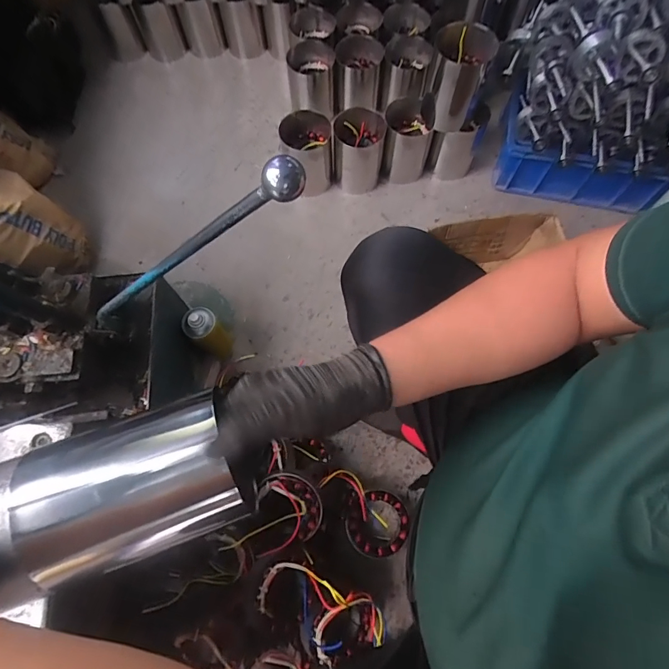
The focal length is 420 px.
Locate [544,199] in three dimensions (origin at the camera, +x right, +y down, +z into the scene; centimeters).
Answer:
(53.2, -34.2, 106.5)

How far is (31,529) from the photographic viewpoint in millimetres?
318

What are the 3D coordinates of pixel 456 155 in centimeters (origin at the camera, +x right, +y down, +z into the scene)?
(31.1, -45.6, 107.2)

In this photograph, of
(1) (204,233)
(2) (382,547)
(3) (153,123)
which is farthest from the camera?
(3) (153,123)

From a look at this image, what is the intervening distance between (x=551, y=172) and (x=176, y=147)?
3.133ft

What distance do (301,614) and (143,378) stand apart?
0.437 meters

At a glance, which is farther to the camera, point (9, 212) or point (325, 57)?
point (325, 57)

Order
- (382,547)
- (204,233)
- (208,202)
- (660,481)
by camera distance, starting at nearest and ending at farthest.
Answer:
(660,481), (204,233), (382,547), (208,202)

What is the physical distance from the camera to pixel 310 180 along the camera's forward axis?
104.7cm

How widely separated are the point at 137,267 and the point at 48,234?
0.622ft

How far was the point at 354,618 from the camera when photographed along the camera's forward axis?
0.703m

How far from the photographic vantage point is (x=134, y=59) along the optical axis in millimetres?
1250

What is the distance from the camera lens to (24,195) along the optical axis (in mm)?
878

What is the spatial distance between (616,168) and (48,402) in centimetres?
118.6

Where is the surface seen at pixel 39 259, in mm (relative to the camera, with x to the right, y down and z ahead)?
(-606, -155, 865)

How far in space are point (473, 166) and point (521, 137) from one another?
0.731 feet

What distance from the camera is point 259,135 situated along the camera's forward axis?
3.823ft

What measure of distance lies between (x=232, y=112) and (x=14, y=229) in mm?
636

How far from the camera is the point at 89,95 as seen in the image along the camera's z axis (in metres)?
1.206

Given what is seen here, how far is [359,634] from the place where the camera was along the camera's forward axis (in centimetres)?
69.8

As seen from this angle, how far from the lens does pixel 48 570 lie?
1.046 feet

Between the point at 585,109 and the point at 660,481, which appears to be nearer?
the point at 660,481

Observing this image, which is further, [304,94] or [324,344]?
[304,94]
